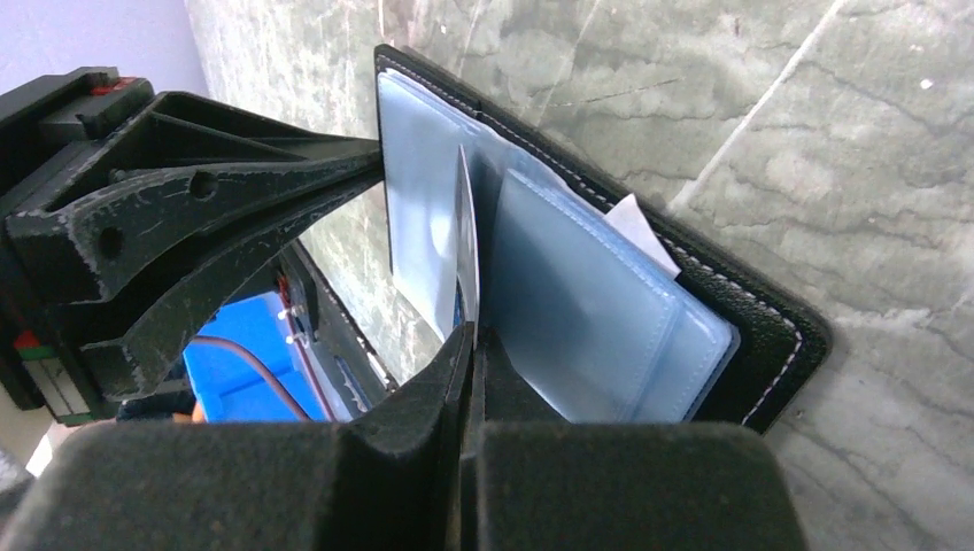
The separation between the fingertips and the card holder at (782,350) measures 3.3 in.
